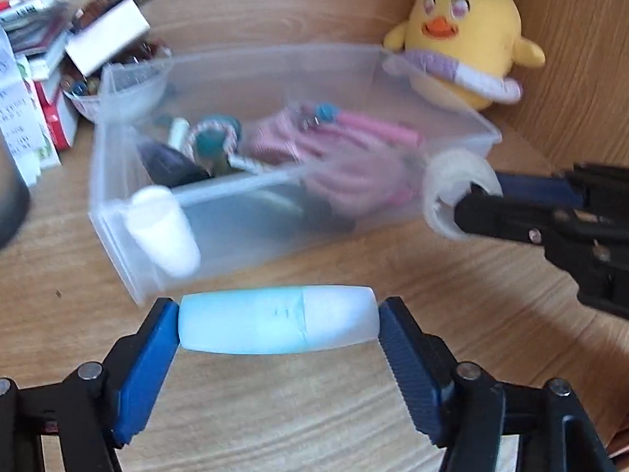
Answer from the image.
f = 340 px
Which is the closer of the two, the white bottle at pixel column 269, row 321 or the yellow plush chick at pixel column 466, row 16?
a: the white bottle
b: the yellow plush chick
a
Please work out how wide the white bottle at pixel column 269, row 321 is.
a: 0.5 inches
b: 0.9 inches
b
